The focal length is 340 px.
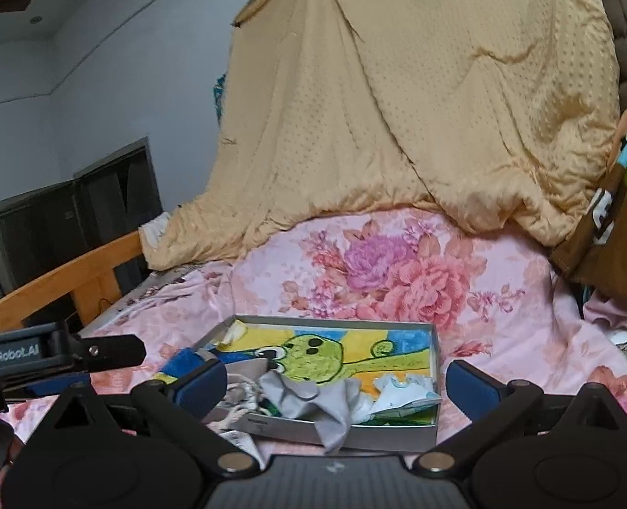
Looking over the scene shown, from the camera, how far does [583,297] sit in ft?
1.301

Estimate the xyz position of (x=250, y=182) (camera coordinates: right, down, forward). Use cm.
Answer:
(-17.9, -20.5, 95.1)

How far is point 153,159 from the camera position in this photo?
1.504 m

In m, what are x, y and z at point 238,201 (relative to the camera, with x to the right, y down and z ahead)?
(-0.208, -0.147, 0.930)

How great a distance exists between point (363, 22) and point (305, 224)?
624 mm

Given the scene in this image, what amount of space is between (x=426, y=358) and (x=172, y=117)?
145.3 cm

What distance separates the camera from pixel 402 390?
318 millimetres

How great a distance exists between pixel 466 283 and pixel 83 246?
2258 millimetres

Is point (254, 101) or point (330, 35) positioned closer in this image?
point (330, 35)

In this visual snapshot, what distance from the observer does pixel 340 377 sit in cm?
43.3

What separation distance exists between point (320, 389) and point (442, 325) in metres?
0.268

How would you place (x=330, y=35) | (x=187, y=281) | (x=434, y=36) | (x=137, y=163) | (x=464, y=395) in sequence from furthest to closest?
(x=137, y=163) > (x=330, y=35) > (x=434, y=36) > (x=187, y=281) > (x=464, y=395)

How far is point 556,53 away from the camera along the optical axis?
0.428m

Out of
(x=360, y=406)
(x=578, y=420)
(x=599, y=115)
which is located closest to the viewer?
(x=578, y=420)

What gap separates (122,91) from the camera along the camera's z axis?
147.3 centimetres

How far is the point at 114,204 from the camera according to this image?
73.17 inches

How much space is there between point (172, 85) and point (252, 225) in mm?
1002

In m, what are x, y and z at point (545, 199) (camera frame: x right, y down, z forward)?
(0.397, -0.104, 0.491)

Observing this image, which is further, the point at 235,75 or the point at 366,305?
the point at 235,75

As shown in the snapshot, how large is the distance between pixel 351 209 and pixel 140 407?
0.646m

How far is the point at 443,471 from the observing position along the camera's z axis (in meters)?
0.049

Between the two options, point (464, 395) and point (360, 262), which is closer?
point (464, 395)

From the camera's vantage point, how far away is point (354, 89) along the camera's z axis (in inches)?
32.23
